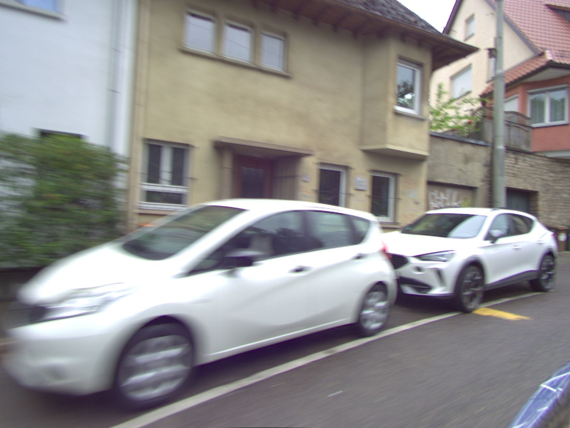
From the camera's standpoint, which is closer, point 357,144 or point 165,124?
point 165,124

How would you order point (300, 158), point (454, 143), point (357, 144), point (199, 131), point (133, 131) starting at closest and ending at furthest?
point (133, 131) → point (199, 131) → point (300, 158) → point (357, 144) → point (454, 143)

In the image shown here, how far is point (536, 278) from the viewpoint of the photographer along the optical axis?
6649 millimetres

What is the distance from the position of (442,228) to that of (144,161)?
20.5 ft

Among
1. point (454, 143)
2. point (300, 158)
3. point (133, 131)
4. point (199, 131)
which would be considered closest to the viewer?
point (133, 131)

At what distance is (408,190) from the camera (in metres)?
10.1

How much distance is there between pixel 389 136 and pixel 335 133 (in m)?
1.39

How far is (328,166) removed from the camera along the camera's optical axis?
30.0ft

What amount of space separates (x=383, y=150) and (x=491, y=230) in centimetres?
421

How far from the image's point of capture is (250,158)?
8.40 meters

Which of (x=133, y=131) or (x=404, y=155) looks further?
(x=404, y=155)

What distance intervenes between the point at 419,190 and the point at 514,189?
18.1 ft

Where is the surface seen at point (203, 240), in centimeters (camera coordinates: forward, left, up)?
(297, 69, -21)

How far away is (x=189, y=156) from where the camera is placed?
24.9 feet

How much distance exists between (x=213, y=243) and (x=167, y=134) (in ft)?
16.4

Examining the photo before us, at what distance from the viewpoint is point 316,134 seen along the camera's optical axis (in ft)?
28.7

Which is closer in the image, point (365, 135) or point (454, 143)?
point (365, 135)

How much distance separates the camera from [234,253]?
14.8 feet

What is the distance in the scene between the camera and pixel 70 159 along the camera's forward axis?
16.4 feet

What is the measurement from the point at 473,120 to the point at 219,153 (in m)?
9.58

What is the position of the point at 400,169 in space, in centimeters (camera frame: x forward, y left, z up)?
(998, -319, 120)

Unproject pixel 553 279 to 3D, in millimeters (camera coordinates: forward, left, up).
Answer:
(8074, -5868, -1368)

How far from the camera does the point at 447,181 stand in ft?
38.2
